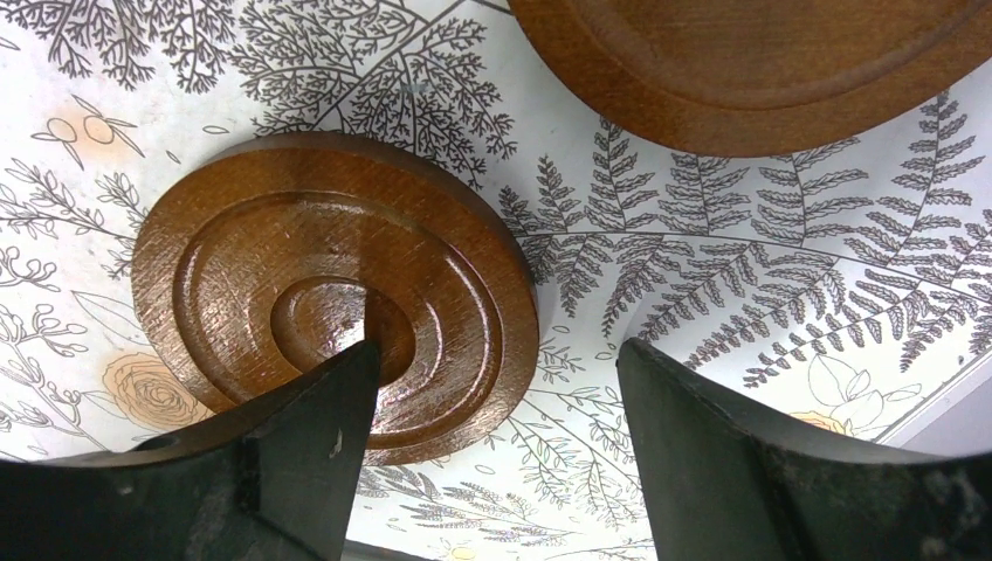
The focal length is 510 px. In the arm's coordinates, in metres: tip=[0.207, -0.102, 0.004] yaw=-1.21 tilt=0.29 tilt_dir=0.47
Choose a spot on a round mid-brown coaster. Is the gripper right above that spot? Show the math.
Round mid-brown coaster: pixel (318, 246)
Going straight down, the gripper lands at: (498, 348)
Gap right in the picture ≈ -0.044 m
Gap up in the picture ≈ 0.037 m
Picture right, in the arm's axes = (cos(yaw), sin(yaw)) = (cos(-1.21), sin(-1.21)) = (0.353, -0.936)
Picture up, in the arm's axes = (-sin(yaw), cos(yaw)) = (0.936, 0.353)
Move = gap right * picture right + gap up * picture up = -0.044 * (0.353, -0.936) + 0.037 * (0.936, 0.353) = (0.019, 0.054) m
New position = tip + move = (0.207, -0.102) + (0.019, 0.054) = (0.226, -0.048) m
Length of the move = sqrt(0.019^2 + 0.054^2) = 0.057 m
Lined up (within 0.02 m)? 0.057 >= 0.02, so no
